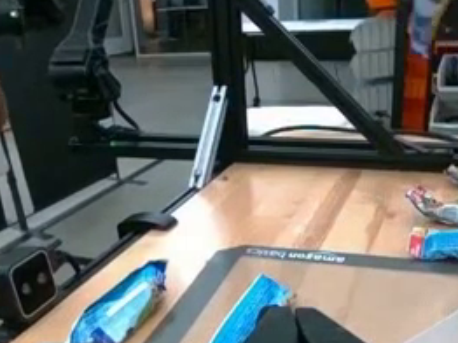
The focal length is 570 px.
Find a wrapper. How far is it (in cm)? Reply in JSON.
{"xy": [109, 319], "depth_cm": 40.0}
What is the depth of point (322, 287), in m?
0.468
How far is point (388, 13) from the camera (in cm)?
286.1
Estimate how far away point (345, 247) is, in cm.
53.7
